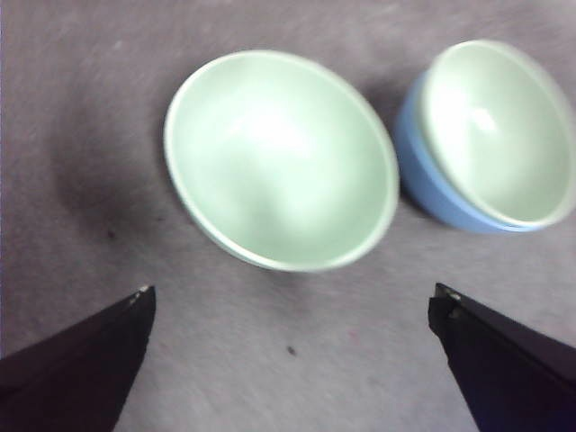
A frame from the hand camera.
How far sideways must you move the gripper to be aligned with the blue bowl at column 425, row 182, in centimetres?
9.3 centimetres right to line up with the blue bowl at column 425, row 182.

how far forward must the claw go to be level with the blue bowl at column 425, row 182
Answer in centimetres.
Roughly 16.6 centimetres.

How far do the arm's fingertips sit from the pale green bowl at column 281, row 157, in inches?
Roughly 7.0 inches.

